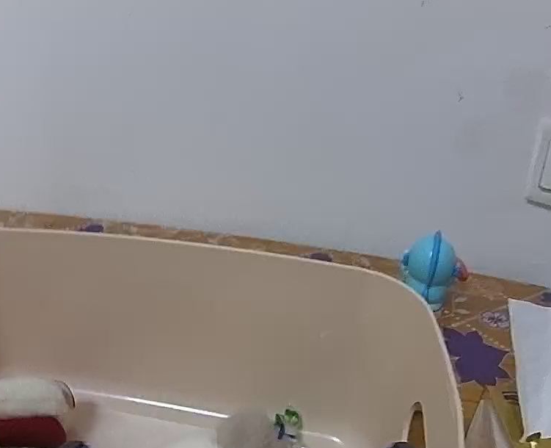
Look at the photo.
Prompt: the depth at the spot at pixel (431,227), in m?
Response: about 0.554 metres

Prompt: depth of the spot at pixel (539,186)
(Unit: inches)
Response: about 20.2 inches

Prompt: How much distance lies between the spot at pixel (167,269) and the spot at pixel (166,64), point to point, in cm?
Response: about 29.8 centimetres

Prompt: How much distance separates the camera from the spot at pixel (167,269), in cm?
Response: about 30.4 centimetres

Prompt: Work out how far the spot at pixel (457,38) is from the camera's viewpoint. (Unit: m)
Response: about 0.479 metres

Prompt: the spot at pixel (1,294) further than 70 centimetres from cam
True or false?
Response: false

